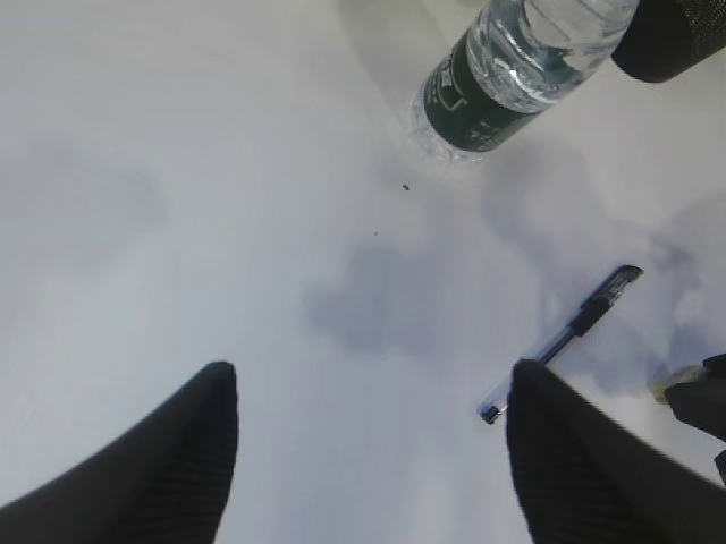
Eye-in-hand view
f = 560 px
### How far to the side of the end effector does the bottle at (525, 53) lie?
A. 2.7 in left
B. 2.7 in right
B

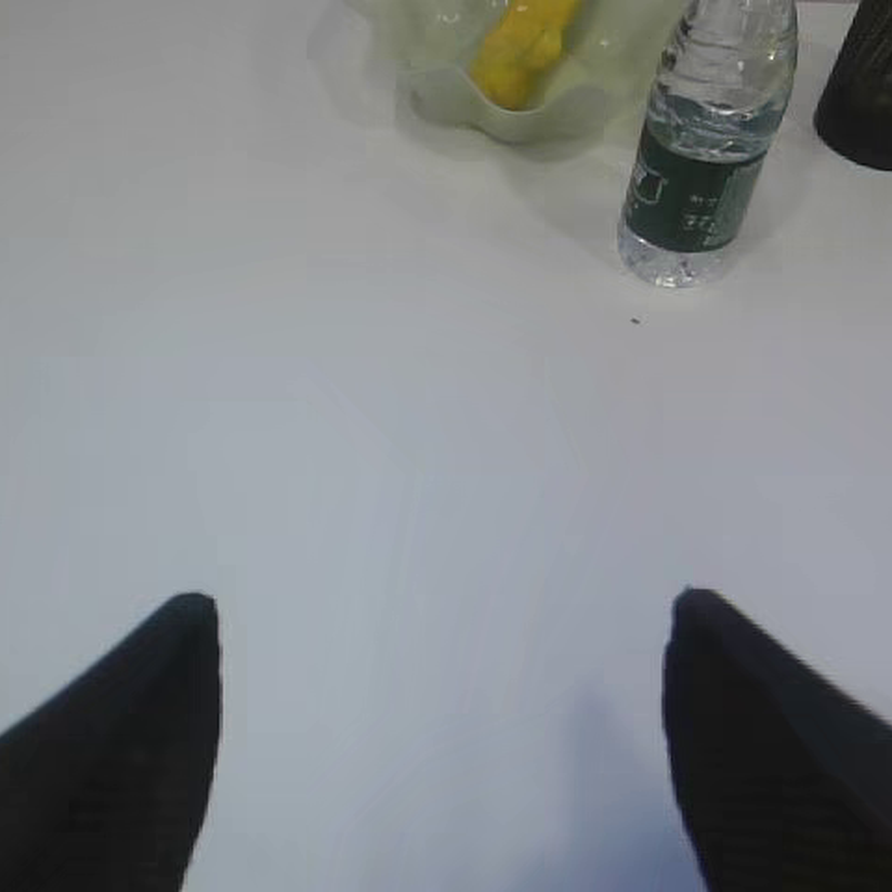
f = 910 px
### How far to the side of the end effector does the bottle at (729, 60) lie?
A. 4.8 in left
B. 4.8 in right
B

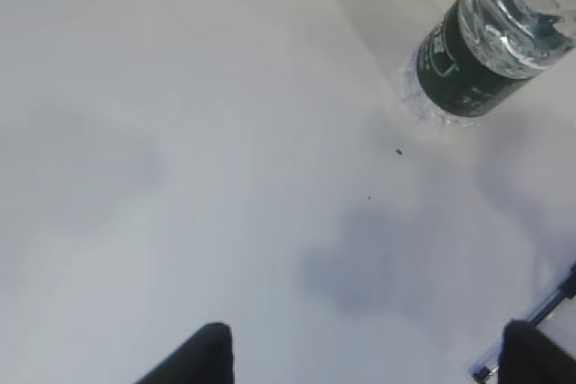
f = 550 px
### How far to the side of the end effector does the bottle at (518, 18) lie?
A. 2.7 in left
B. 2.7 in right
B

